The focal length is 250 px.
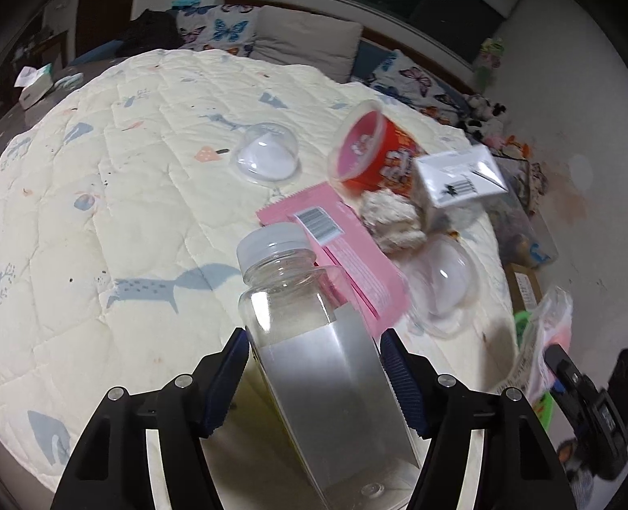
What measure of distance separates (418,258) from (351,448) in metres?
0.149

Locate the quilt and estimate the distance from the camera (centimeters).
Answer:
(132, 196), 16.7 centimeters

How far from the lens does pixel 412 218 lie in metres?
0.179

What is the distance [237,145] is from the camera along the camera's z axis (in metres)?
0.233

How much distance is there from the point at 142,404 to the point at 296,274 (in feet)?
0.275

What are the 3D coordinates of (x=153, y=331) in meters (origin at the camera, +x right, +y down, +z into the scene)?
(-0.101, 0.046, 0.127)

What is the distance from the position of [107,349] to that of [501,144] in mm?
1678

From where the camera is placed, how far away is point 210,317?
145mm

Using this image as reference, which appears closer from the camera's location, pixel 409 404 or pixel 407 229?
pixel 409 404

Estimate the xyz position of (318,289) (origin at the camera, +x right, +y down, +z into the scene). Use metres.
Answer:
(0.002, 0.015, 0.104)

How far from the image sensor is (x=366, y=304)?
159mm

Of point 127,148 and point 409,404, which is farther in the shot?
point 127,148

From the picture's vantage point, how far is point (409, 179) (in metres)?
0.226

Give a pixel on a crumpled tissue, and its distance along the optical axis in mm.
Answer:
(391, 221), 183 mm

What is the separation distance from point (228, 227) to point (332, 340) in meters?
0.126

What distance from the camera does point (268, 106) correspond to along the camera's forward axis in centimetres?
29.6

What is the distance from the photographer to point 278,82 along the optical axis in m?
0.351

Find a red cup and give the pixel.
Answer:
(371, 156)

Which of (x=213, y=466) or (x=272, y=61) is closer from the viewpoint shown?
(x=213, y=466)

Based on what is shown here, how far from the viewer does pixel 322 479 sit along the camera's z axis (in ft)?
0.253

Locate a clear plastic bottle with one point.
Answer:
(298, 318)

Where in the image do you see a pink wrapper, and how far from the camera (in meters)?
[346, 253], 0.170 meters

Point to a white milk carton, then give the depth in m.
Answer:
(456,180), 0.149 m
